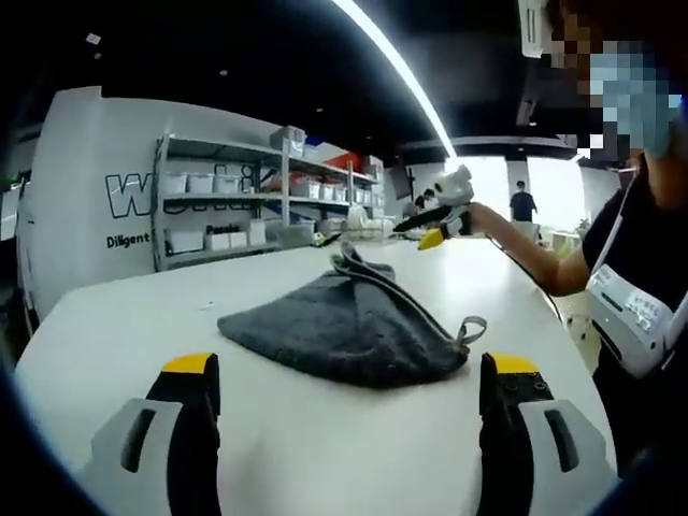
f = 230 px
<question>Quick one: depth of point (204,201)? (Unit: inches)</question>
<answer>86.9 inches</answer>
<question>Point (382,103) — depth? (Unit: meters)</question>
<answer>3.226 meters</answer>
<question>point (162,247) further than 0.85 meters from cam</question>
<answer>yes</answer>
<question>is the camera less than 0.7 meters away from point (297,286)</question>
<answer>yes</answer>
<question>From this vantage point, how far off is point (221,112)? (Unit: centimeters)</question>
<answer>227.1 centimeters</answer>
